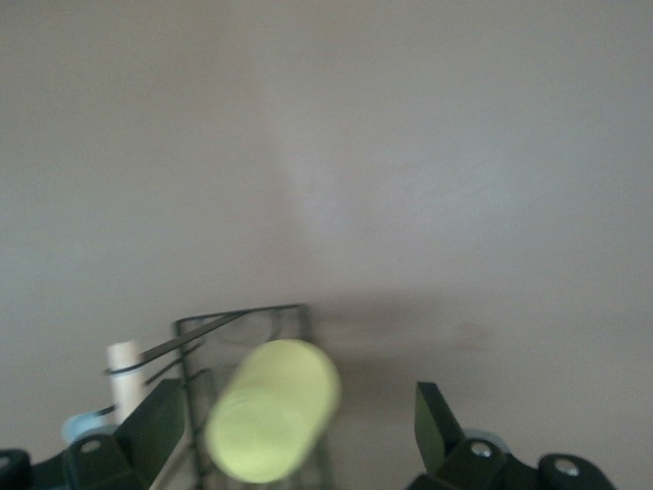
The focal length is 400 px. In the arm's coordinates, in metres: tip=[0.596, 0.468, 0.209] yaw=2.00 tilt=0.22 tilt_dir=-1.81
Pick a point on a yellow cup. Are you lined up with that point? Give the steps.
Yellow cup: pixel (275, 408)
Where the gripper would land: (355, 314)
Offset right in the picture ≈ -0.025 m
Offset up in the picture ≈ -0.024 m
Picture right, in the arm's axes = (cos(yaw), sin(yaw)) = (cos(2.00), sin(2.00)) = (-0.416, 0.909)
Picture up, in the arm's axes = (-sin(yaw), cos(yaw)) = (-0.909, -0.416)
Move = offset right × picture right + offset up × picture up = -0.025 × (-0.416, 0.909) + (-0.024) × (-0.909, -0.416) = (0.032, -0.013) m
Target = tip + move = (0.596, 0.468) + (0.032, -0.013) = (0.628, 0.455) m
Length of the move = √(0.032² + (-0.013)²) = 0.035 m
Lined up (within 0.02 m)? 0.035 ≥ 0.02, so no
